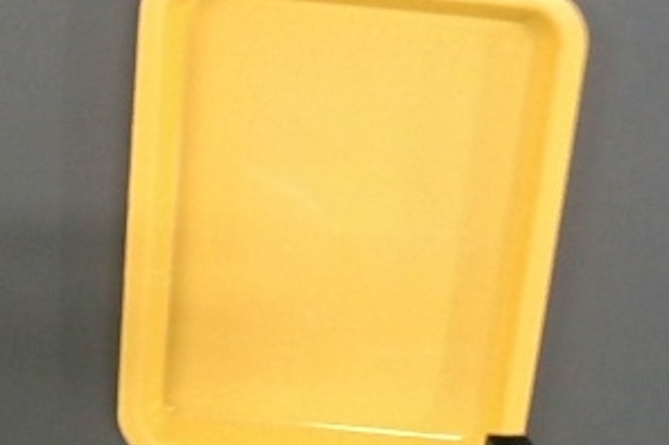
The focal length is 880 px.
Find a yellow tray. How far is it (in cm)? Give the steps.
Location: (355, 132)
Opposite edges: (129, 204), (555, 243)
Apparent size = √((555 − 129)² + (243 − 204)²) = 428 px
Actual size ≈ 26.4 cm
Distance = focal length × actual size ÷ apparent size = 880 × 26.4 ÷ 428 = 54.3 cm
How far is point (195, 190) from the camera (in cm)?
56.5
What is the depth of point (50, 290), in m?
0.586
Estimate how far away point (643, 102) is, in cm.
54.6
